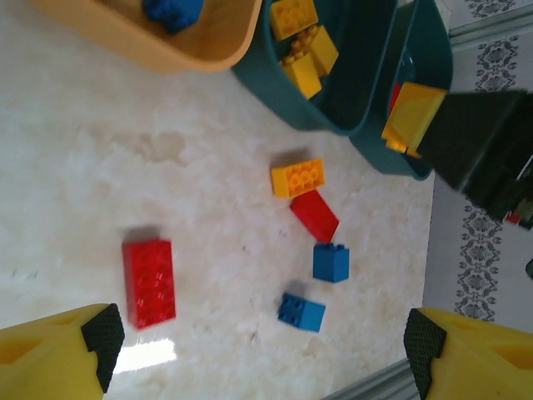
> Would the blue lego located at [301, 312] have to shift left in the image to move horizontally toward the blue brick located at [176, 14]?
A. no B. yes
B
> In a y-up frame laid over the photo, is the y component of the offset vector from the blue lego located at [301, 312] toward the blue brick located at [176, 14] negative or positive?
A. negative B. positive
B
> Seen from the wrist camera, if the arm fetches the blue lego located at [301, 312] and brings it back to the gripper's starting point, is the trip back a move to the left?
A. yes B. no
A
> Trimming the image from the top edge downward, which of the blue lego located at [301, 312] or the blue brick located at [176, 14] stays visible longer?
A. the blue brick B. the blue lego
B
